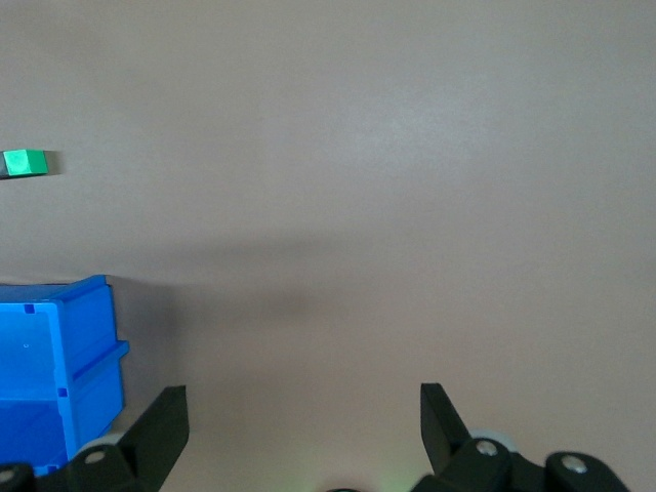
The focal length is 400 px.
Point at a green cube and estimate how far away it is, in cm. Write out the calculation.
Pixel: (22, 162)
Edge pixels: (24, 150), (26, 176)
Span in pixels = √((26 - 24)² + (176 - 150)²) = 26 px
True span ≈ 3.7 cm
Distance from the camera = focal length · true span / span in pixels = 400 · 3.7 / 26 = 56.9 cm
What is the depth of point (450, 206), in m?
0.595
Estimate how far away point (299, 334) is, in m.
0.647
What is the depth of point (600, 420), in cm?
64.4
